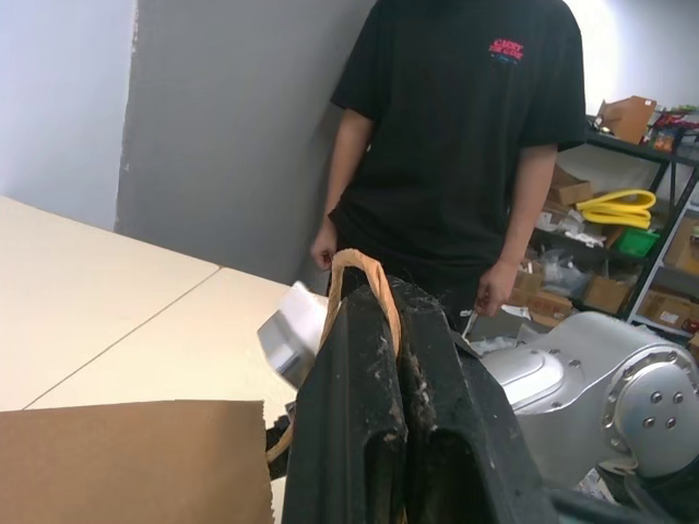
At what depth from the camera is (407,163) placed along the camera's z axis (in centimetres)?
89.3

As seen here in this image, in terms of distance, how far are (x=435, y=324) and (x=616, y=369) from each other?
0.15 metres

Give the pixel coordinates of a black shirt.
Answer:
(459, 121)

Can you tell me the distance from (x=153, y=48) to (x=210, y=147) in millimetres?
205

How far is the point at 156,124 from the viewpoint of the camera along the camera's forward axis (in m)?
0.85

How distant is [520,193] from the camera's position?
0.94m

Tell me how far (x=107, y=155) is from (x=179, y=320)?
1.693ft

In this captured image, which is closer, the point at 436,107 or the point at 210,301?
the point at 210,301

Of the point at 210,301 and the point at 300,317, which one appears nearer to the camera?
the point at 300,317

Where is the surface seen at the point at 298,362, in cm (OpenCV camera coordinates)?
(-2.0, 3.7, 16.1)

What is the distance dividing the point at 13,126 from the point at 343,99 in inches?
22.75

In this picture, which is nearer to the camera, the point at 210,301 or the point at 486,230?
the point at 210,301

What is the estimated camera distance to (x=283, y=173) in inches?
36.20

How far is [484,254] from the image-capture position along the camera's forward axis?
95.0cm

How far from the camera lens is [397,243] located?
37.10 inches

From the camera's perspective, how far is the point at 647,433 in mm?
192

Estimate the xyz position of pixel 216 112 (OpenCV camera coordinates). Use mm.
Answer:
(-270, -307, 859)

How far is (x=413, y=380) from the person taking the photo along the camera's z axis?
0.204ft
